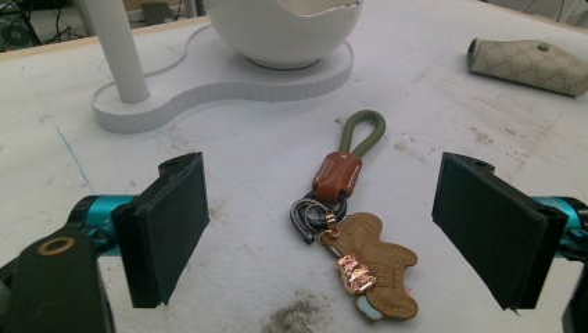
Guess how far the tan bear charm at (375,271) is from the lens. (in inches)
around 5.8 in
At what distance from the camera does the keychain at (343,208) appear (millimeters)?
around 169 mm
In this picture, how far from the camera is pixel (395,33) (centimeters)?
around 40.5 cm
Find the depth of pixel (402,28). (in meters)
around 0.423 m
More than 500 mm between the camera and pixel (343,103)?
nope
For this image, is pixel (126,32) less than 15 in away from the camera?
yep
